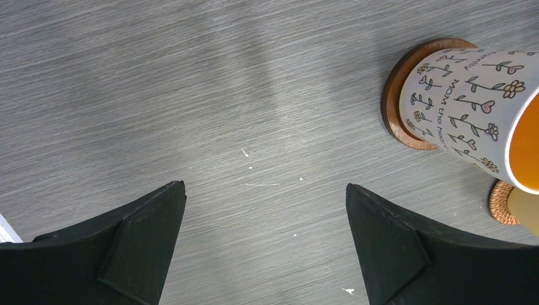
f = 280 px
From the TCP, which is closer: the grooved wooden coaster at (436, 44) or the white patterned cup at (470, 88)?
Answer:
It would be the white patterned cup.
